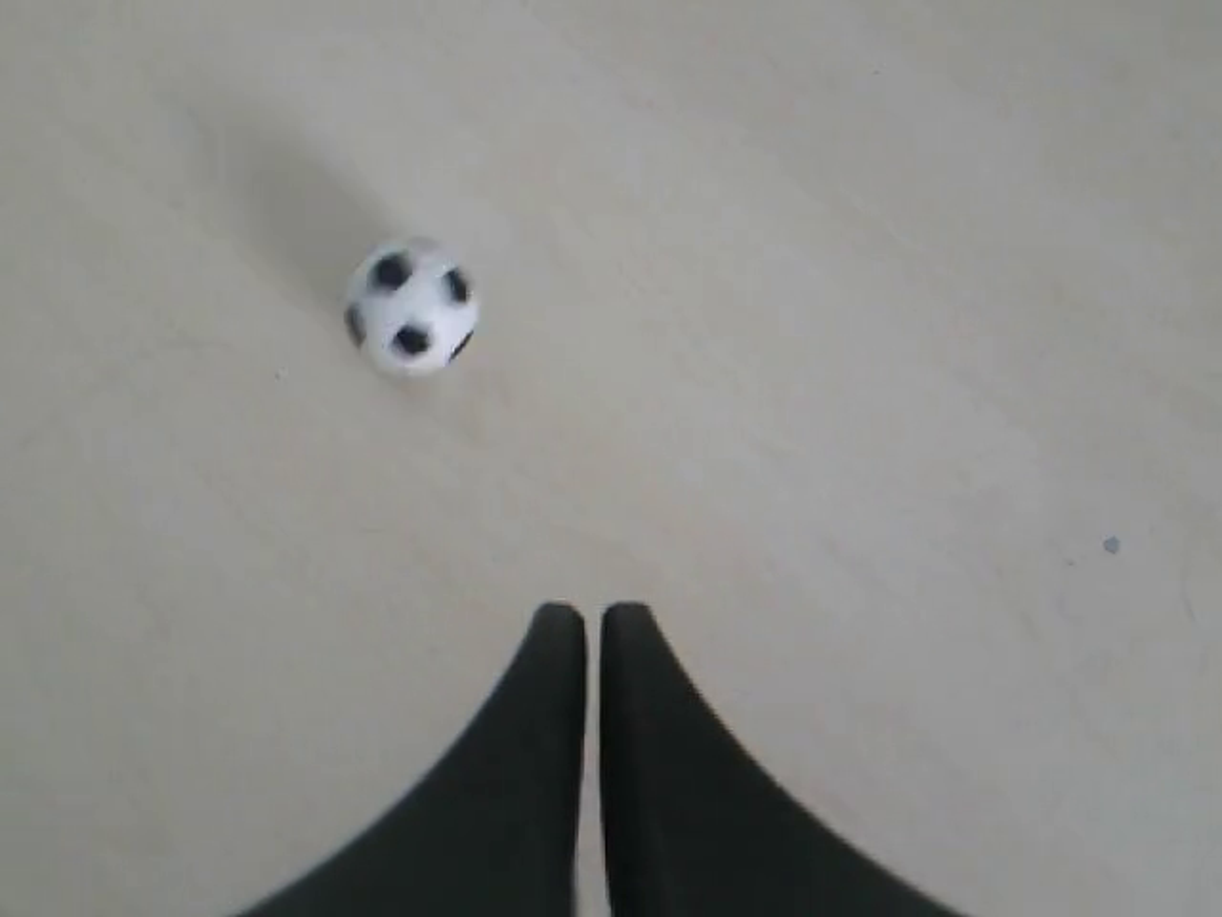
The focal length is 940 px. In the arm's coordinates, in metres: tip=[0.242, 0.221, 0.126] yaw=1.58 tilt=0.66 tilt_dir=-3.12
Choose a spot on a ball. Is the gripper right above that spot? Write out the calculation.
Ball: pixel (409, 308)
Where the gripper would land: (599, 696)
Error right in the picture ≈ -0.054 m
Error up in the picture ≈ 0.103 m
Picture right, in the arm's axes = (cos(yaw), sin(yaw)) = (cos(1.58), sin(1.58)) = (-0.009, 1.000)
Picture up, in the arm's axes = (-sin(yaw), cos(yaw)) = (-1.000, -0.009)
Move = error right * picture right + error up * picture up = -0.054 * (-0.009, 1.000) + 0.103 * (-1.000, -0.009) = (-0.103, -0.055) m
Target = tip + move = (0.242, 0.221) + (-0.103, -0.055) = (0.139, 0.166) m
Length of the move = sqrt((-0.103)^2 + (-0.055)^2) = 0.117 m
Lined up (within 0.02 m)? 0.117 >= 0.02, so no
